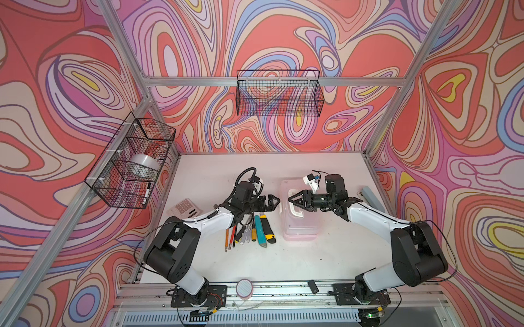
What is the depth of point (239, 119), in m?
1.113
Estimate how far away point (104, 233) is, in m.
0.706
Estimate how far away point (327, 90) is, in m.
0.993
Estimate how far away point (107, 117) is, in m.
0.723
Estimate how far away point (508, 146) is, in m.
0.546
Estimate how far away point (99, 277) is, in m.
0.675
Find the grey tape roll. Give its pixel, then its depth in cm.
(143, 160), 75.5 cm
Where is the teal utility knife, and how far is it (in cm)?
(261, 238), 88.9 cm
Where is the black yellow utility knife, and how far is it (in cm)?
(269, 235), 88.9 cm
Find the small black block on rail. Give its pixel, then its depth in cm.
(314, 289), 76.1 cm
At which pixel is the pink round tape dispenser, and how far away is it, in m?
(244, 289), 0.715 m
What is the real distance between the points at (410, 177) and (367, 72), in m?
0.524
